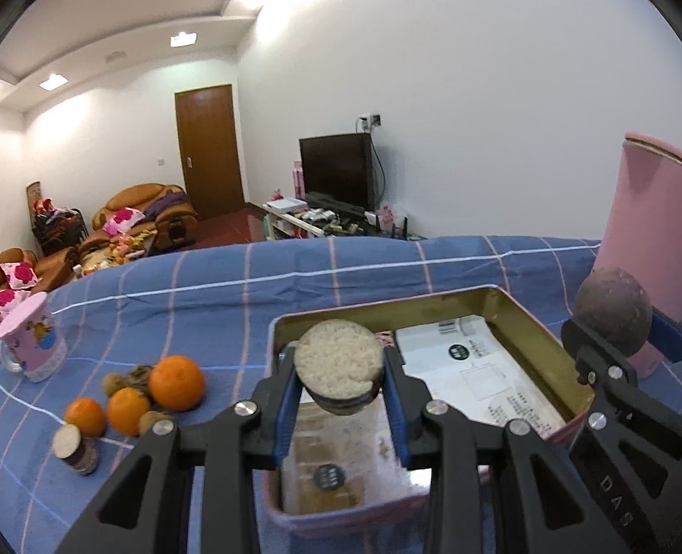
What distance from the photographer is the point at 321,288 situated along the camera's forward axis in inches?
10.48

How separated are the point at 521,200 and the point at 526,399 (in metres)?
1.01

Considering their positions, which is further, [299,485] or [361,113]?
[361,113]

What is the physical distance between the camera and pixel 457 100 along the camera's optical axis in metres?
0.97

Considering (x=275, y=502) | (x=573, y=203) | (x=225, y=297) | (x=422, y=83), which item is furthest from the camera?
(x=422, y=83)

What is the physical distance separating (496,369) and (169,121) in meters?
4.46

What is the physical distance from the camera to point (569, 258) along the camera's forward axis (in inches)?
10.48

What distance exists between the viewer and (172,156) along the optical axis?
322.9cm

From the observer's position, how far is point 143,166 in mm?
3007

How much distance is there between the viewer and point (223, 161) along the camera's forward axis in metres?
3.72

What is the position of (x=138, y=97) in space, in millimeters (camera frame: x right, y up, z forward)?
(-2874, 2584, 2561)

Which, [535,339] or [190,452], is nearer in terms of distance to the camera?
[190,452]

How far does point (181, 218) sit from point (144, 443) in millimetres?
3274

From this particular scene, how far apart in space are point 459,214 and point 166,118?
404.5 centimetres

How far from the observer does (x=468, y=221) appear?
1.16 metres

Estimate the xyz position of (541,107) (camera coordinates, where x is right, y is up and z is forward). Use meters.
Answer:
(0.724, 0.621, 0.678)

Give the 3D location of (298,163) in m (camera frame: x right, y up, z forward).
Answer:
(-0.349, 0.932, 2.149)

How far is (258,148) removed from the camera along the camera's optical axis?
3.20m

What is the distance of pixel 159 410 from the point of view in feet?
0.57

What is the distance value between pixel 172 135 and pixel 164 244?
179.0 centimetres

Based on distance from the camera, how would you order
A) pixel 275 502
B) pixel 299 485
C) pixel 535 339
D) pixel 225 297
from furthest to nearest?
pixel 225 297 → pixel 535 339 → pixel 299 485 → pixel 275 502

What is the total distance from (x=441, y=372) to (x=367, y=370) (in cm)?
13.8

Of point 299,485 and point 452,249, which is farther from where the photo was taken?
point 452,249
